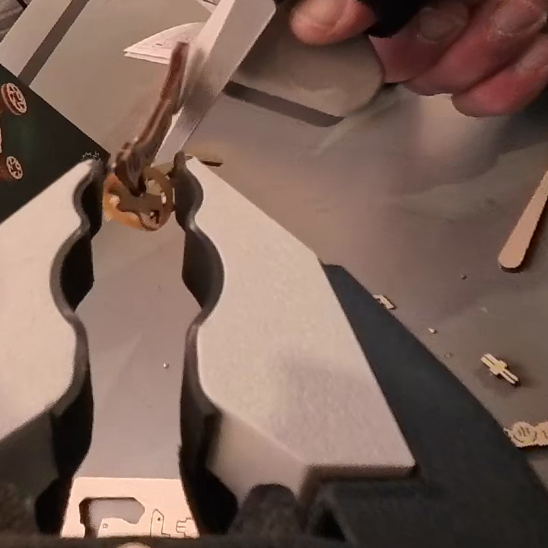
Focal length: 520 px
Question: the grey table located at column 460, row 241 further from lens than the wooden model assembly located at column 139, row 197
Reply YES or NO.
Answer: YES.

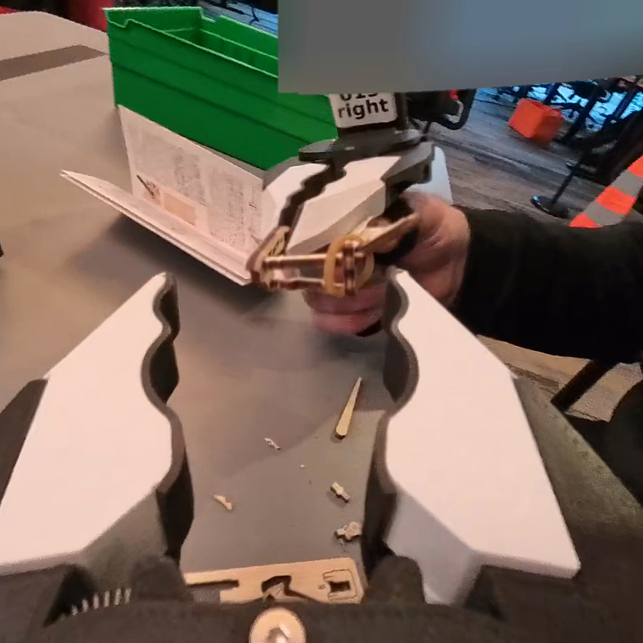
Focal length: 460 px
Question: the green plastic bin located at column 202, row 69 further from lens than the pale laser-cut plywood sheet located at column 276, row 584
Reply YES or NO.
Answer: YES.

